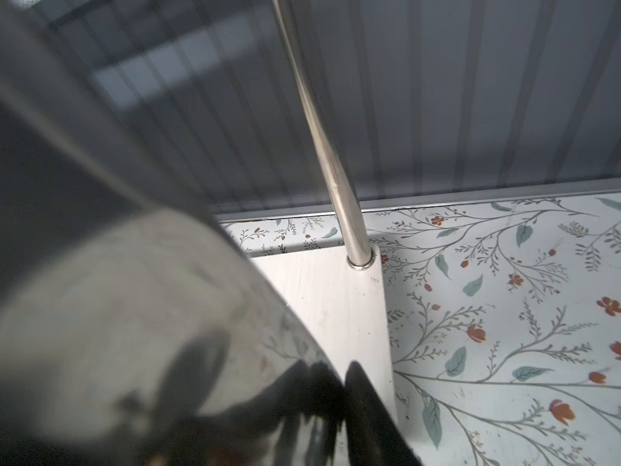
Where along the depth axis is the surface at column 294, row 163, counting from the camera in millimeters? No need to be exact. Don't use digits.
Four hundred twenty-six millimetres.
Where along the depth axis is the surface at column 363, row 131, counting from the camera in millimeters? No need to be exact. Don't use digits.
Three hundred sixty-one millimetres.
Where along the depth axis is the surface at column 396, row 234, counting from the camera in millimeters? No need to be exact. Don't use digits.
Three hundred sixty-nine millimetres.
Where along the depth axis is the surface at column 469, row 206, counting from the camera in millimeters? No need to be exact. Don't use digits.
Three hundred fifty-eight millimetres.
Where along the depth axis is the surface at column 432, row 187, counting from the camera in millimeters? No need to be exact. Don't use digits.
Four hundred five millimetres.
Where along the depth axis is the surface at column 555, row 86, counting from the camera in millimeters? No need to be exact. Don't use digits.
Two hundred seventy-nine millimetres.
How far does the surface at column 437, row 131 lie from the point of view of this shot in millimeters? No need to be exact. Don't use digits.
Three hundred forty millimetres.
